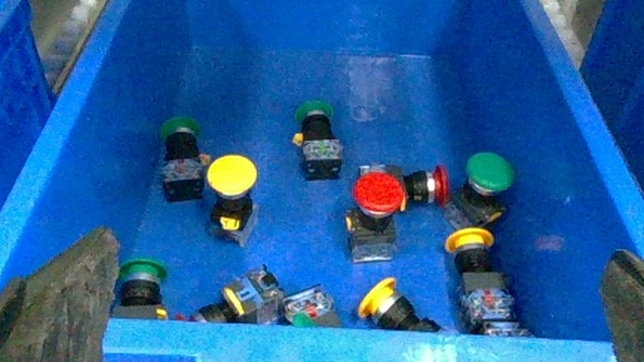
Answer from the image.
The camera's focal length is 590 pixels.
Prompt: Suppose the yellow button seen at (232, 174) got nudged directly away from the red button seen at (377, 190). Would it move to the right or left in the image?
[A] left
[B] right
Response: [A]

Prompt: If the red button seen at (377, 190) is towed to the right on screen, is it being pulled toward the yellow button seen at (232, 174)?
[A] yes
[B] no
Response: [B]

